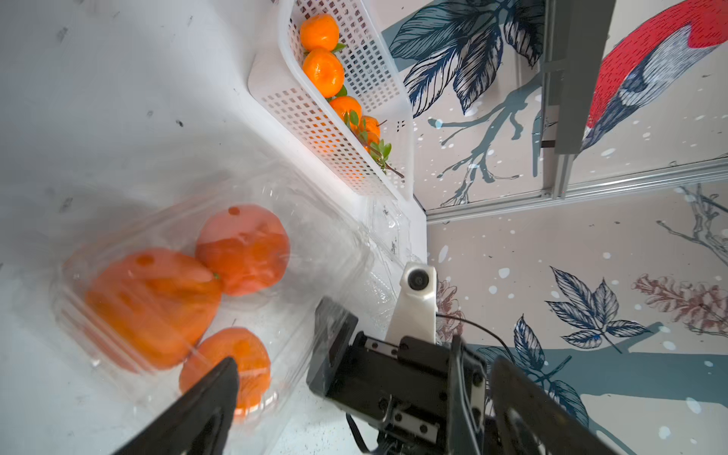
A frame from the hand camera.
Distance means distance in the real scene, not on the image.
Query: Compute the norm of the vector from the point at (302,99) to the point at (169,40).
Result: 13.1 centimeters
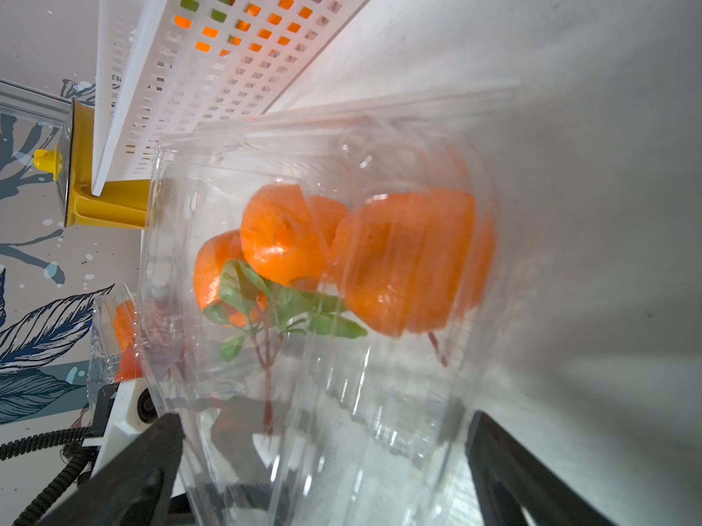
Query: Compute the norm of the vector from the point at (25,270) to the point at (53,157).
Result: 26.8 centimeters
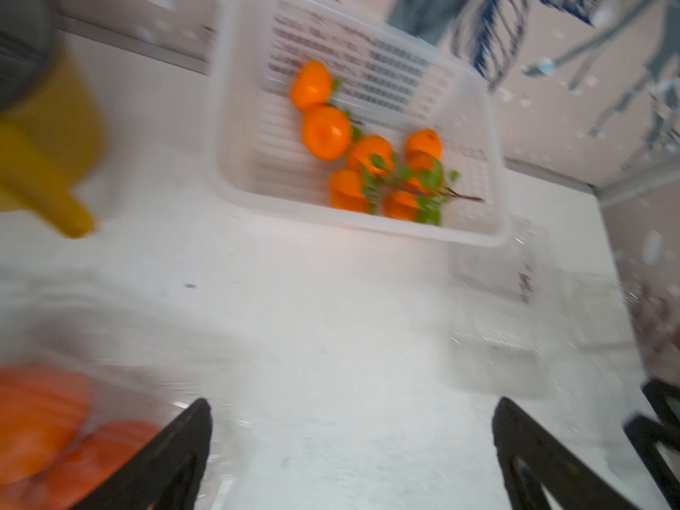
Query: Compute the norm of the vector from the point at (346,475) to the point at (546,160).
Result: 67.0 centimeters
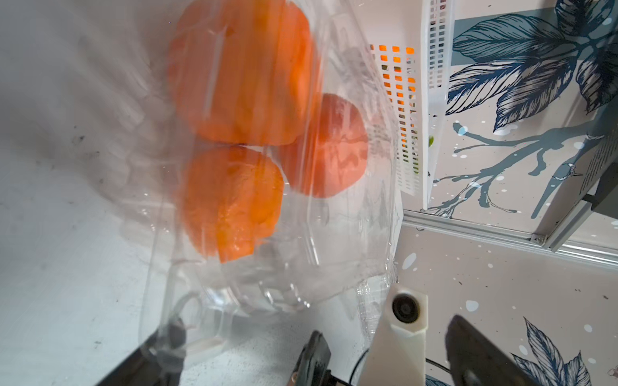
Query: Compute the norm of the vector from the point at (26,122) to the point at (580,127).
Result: 75.1 centimeters
